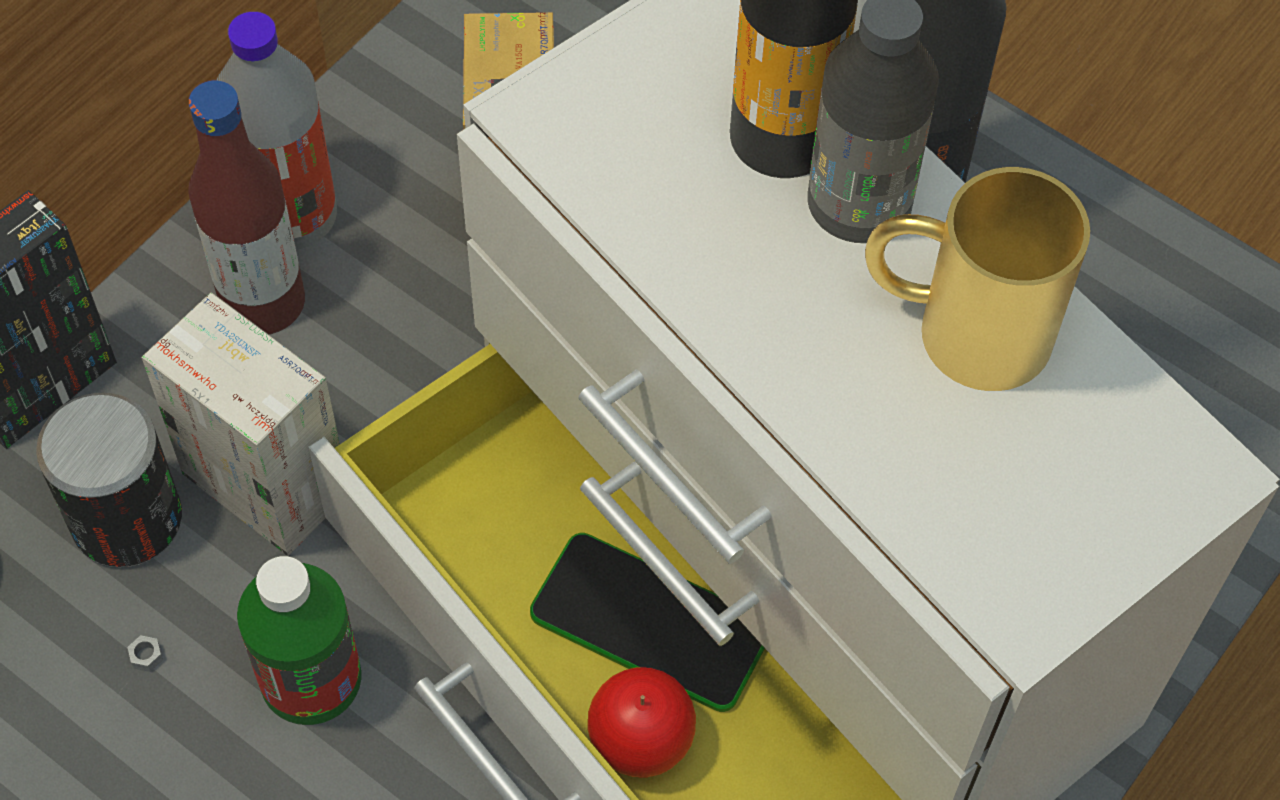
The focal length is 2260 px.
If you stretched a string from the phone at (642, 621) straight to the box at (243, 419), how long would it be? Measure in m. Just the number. 0.29
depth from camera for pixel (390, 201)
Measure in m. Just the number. 1.63
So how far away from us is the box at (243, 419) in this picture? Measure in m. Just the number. 1.36
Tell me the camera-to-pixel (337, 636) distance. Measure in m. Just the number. 1.35
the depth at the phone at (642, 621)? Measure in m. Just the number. 1.45
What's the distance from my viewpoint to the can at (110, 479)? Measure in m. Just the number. 1.40
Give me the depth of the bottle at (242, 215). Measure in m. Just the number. 1.45
